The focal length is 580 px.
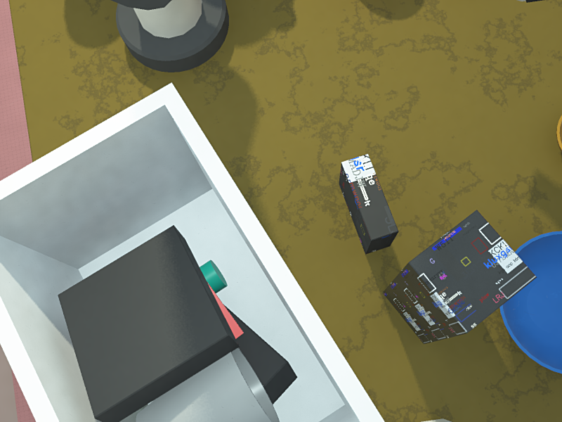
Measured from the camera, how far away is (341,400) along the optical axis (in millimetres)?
592

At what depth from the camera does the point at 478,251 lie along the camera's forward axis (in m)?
0.446

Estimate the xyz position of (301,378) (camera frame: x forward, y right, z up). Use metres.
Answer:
(0.600, 0.021, -0.173)

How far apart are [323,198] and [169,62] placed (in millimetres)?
241

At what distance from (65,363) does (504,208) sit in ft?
1.538

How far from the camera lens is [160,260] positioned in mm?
464

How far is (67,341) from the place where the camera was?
49.1 cm

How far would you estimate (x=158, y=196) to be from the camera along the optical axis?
59.5 cm

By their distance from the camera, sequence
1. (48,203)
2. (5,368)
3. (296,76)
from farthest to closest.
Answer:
(5,368), (296,76), (48,203)

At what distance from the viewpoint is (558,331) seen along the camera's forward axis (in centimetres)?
59.6

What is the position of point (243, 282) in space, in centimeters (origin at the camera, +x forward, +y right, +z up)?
(63.0, -4.1, -7.7)

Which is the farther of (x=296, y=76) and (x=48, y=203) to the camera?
(x=296, y=76)

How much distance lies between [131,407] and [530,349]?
385 millimetres

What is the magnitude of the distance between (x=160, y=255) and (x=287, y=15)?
38.9cm

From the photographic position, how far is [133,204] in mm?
577

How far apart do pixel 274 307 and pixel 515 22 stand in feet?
1.460

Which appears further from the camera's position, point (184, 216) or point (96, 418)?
point (184, 216)

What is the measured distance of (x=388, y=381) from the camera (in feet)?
1.958

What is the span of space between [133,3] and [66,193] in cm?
22.5

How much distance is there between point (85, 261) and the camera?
63.6 cm

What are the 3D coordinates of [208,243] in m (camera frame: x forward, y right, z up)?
(0.643, -0.080, -0.036)

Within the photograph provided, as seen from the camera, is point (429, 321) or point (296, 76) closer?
point (429, 321)

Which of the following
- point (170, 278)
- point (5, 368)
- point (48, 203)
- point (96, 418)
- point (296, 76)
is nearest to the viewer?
point (96, 418)
